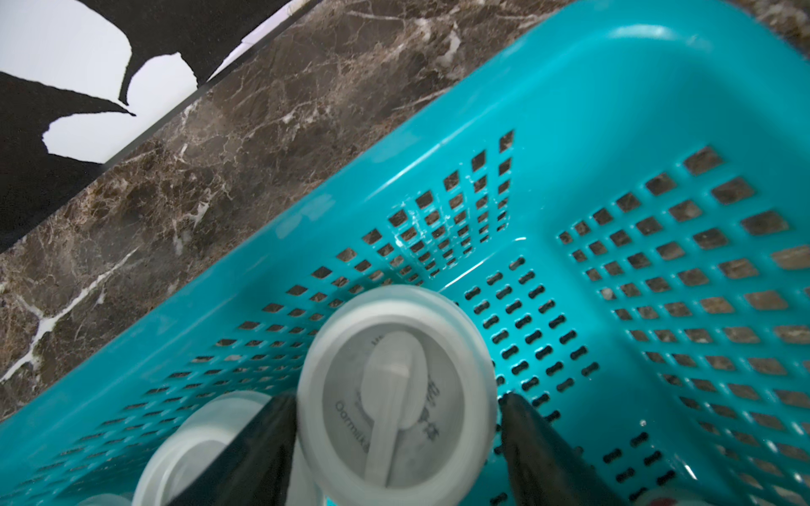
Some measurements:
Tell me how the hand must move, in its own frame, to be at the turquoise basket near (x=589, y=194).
Right 8.1cm, up 5.2cm, forward 5.4cm.
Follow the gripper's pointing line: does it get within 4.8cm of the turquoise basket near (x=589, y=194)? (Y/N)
N.
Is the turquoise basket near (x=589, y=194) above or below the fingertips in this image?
Above.
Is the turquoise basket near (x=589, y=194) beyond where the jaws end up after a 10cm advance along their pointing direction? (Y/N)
N.
